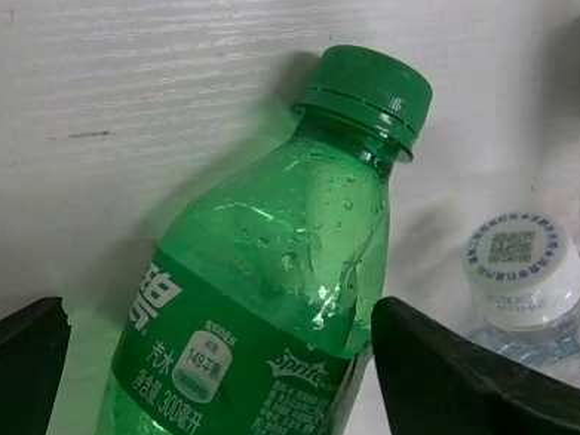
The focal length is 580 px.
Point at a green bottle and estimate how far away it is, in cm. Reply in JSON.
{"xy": [239, 365], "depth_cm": 12.2}
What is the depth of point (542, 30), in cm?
17.5
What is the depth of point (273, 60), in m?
0.145
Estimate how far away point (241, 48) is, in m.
0.140
